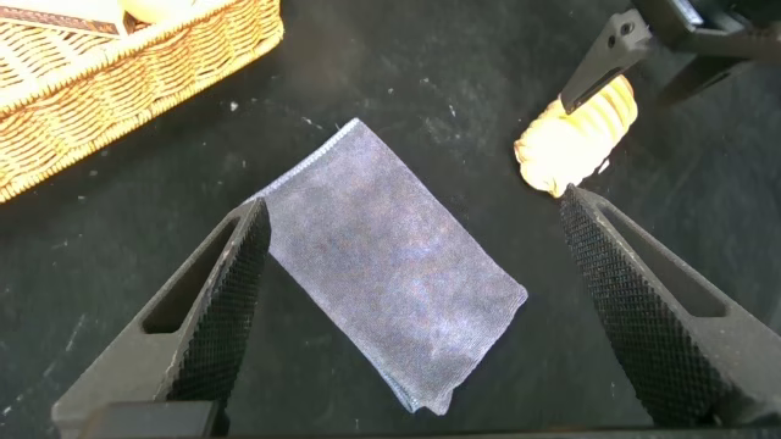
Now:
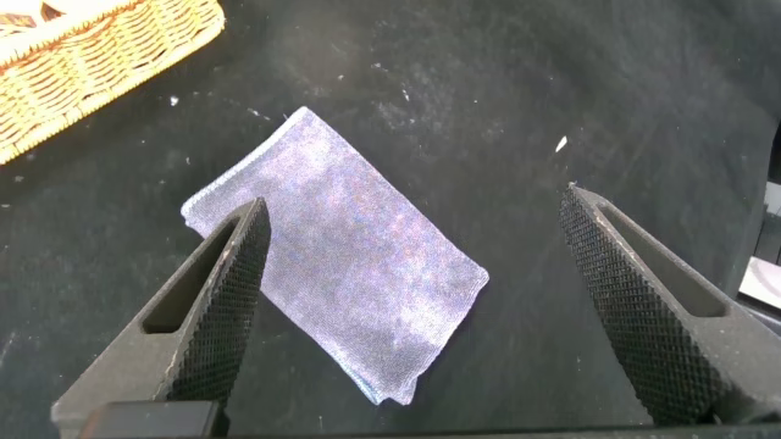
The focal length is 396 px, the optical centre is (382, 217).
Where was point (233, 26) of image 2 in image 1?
[291, 37]
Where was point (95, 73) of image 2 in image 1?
[167, 79]
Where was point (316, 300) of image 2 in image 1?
[360, 306]
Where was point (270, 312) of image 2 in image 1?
[315, 315]
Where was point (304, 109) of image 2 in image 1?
[356, 120]
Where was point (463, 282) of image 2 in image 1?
[502, 298]
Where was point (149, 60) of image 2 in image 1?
[214, 67]
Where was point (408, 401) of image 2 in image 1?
[443, 412]
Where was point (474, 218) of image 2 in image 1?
[514, 236]
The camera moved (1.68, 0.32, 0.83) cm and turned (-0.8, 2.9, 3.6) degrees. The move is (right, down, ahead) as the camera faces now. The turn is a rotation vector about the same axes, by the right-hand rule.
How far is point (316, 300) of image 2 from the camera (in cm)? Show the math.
Match in image 1: (360, 306)
Lens distortion: small
Without the rotation = (360, 306) rotated by (0.8, -2.9, -3.6) degrees = (345, 302)
Disparity in x = 345 - 316 = 29 px
Pixels from centre = 345 - 382 = -37 px
Depth = (focal length × move right - pixels from centre × move ahead) / disparity = (396 × 1.68 - (-37) × 0.83) / 29 = (665.28 - (-30.71)) / 29 = 695.99 / 29 = 24.0 cm
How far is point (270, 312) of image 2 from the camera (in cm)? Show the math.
Match in image 1: (315, 315)
Lens distortion: small
Without the rotation = (315, 315) rotated by (0.8, -2.9, -3.6) degrees = (301, 315)
Disparity in x = 301 - 270 = 31 px
Pixels from centre = 301 - 382 = -81 px
Depth = (focal length × move right - pixels from centre × move ahead) / disparity = (396 × 1.68 - (-81) × 0.83) / 31 = (665.28 - (-67.23)) / 31 = 732.51 / 31 = 23.6 cm
